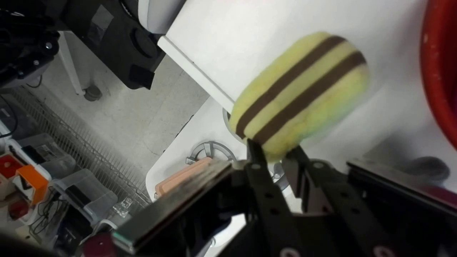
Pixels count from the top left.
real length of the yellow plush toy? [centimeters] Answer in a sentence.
The length of the yellow plush toy is about 7.0 cm.
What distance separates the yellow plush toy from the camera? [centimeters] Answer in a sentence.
Along the camera's viewing axis, the yellow plush toy is 13.0 cm out.
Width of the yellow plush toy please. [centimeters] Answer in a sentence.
Edge to edge, the yellow plush toy spans 4.4 cm.
